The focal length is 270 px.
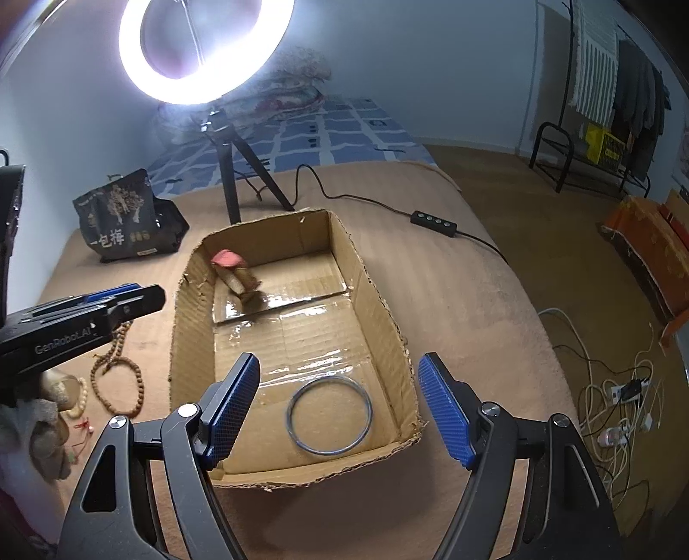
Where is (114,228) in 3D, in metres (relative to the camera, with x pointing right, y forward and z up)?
(-0.395, 0.333, 0.103)

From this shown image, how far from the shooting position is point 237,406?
0.084 m

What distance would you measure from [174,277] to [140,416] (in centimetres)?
20.5

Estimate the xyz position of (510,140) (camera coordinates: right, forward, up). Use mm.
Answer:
(1234, 1400, 1056)

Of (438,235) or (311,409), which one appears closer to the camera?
(311,409)

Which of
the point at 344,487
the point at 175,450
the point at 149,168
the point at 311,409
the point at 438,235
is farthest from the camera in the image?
the point at 149,168

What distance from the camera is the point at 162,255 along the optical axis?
0.371 meters

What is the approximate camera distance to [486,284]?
292 millimetres

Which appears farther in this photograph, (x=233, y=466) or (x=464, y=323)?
(x=464, y=323)

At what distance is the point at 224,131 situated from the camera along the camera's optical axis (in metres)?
0.287

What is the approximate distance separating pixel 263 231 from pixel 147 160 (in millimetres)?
979

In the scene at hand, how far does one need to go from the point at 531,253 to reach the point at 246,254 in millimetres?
984

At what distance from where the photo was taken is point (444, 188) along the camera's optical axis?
45.5 centimetres

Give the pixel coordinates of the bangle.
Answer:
[329,414]

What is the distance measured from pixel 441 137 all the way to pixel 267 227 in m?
1.650

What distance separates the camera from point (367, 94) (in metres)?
1.234

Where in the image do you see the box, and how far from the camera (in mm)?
(387, 318), 200 mm

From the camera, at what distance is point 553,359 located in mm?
221

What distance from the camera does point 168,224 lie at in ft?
1.150
